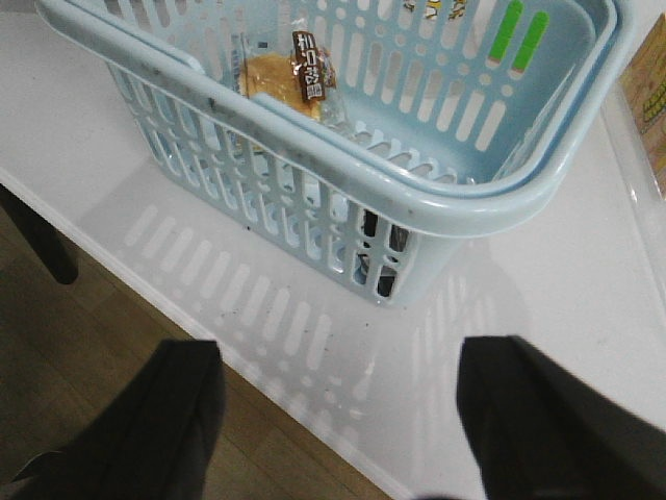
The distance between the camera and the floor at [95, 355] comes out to one thousand one hundred fifty-five millimetres.
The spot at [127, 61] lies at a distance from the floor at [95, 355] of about one thousand fifty-one millimetres.
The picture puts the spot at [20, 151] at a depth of four hundred forty-nine millimetres.
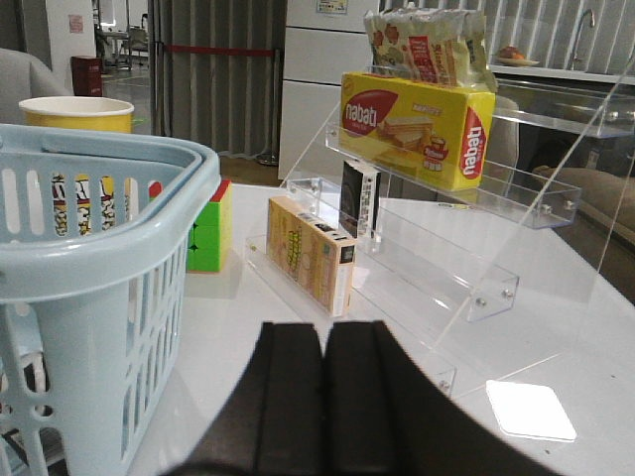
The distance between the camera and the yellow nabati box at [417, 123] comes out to four hundred eighty-two millimetres.
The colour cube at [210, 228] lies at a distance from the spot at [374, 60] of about two hundred seventy-seven millimetres.
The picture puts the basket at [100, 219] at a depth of three hundred ninety-seven millimetres.
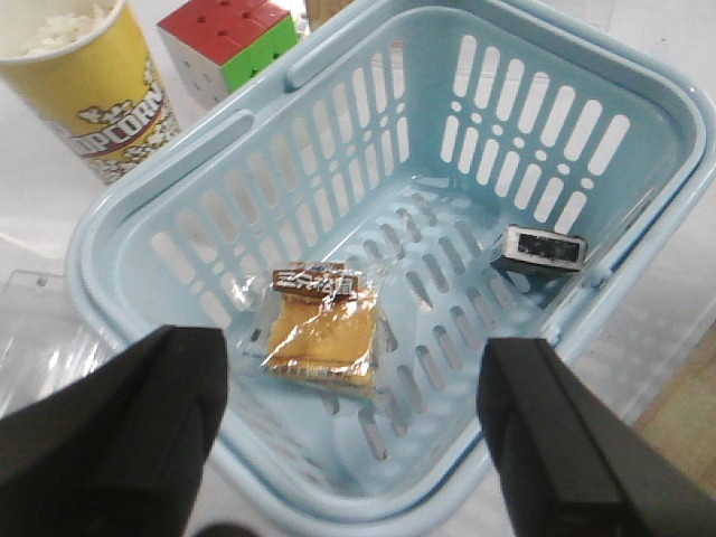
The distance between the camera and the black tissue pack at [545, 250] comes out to four hundred three millimetres.
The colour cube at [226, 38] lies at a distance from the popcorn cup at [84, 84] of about one hundred thirty-seven millimetres.
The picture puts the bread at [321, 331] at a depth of three hundred eighty-five millimetres.
